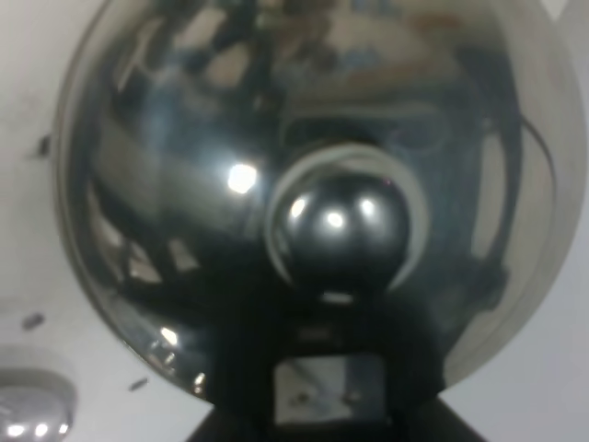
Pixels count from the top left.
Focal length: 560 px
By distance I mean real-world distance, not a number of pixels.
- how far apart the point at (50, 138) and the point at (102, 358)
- 5.8 inches
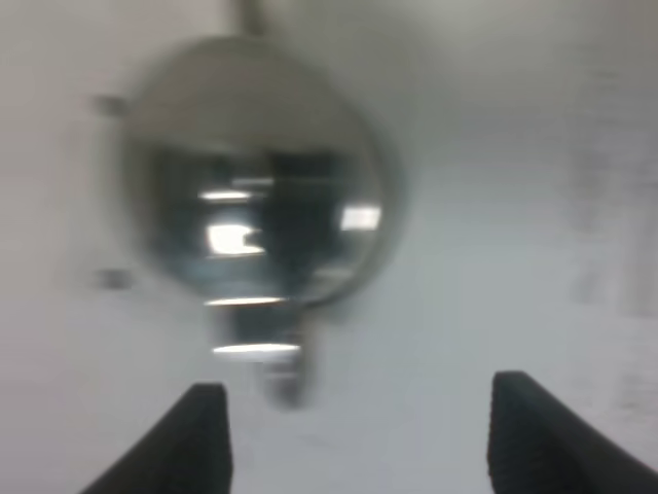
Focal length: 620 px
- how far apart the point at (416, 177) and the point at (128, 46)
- 5.4 inches
